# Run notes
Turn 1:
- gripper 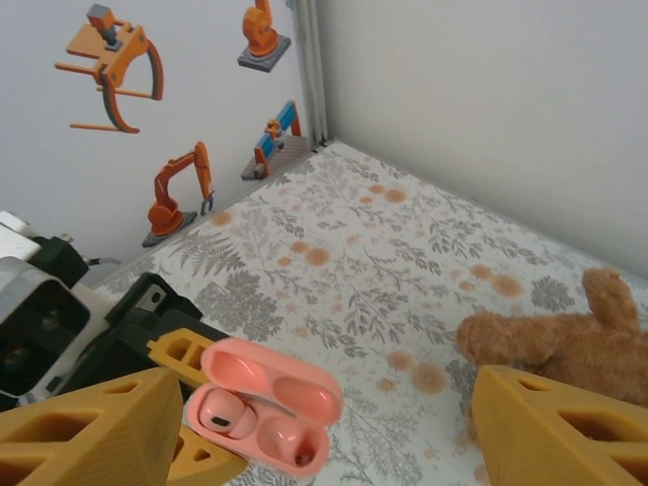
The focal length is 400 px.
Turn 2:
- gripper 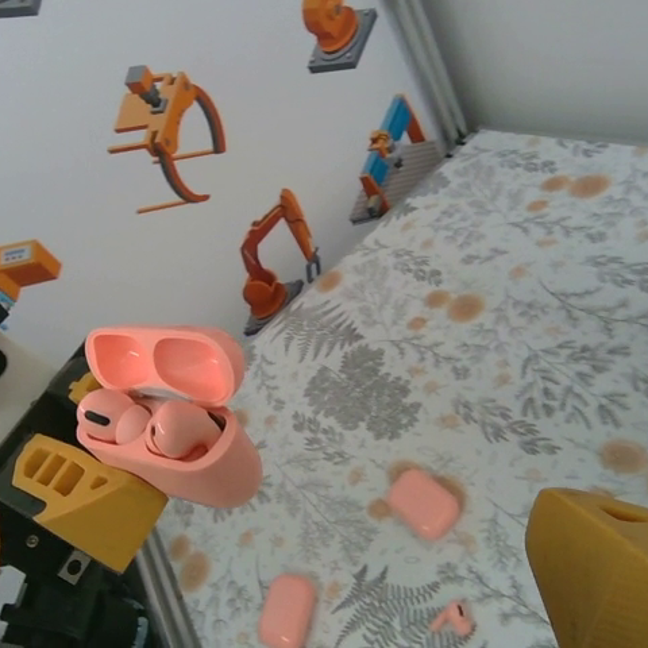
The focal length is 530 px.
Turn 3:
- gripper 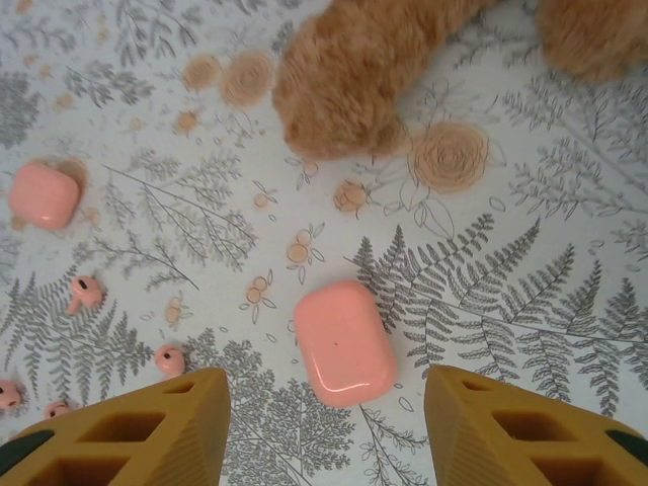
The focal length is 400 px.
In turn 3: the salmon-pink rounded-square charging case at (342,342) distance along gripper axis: 3.3 inches
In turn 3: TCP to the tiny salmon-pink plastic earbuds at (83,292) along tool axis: 6.3 inches
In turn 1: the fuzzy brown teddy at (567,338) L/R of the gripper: right
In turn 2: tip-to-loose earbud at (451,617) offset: 5.5 inches to the right; 11.5 inches down; 7.2 inches forward
